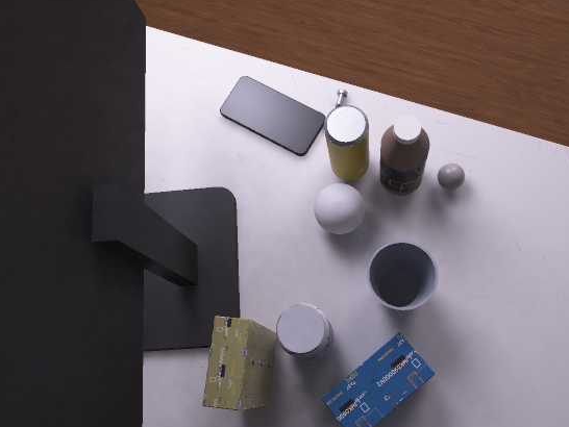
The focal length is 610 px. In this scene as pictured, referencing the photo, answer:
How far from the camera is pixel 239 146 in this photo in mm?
882

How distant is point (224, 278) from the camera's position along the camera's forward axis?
32.36 inches

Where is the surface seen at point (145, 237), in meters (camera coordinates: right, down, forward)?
(-0.144, 0.025, 0.640)

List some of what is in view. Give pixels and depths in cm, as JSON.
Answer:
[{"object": "jar", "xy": [304, 332], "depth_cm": 68.7}, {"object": "bottle", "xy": [403, 155], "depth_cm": 70.7}, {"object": "can", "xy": [347, 142], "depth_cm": 71.8}, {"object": "ball", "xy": [450, 176], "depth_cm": 79.1}]

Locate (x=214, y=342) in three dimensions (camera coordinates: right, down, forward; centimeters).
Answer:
(-7.2, 13.1, 62.5)

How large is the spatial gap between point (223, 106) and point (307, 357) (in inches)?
15.30

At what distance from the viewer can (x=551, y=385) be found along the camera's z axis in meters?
0.739

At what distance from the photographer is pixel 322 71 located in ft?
5.212

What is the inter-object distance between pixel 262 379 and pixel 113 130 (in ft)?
1.074

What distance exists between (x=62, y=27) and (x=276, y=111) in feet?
1.231

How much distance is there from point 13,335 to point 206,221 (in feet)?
1.406

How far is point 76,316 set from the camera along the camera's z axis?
530 mm

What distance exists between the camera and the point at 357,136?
2.354ft

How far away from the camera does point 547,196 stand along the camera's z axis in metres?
0.802

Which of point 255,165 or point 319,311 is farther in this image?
point 255,165

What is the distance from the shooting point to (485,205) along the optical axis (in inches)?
31.88

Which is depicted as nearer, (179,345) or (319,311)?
(319,311)

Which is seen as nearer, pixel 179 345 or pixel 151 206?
pixel 179 345
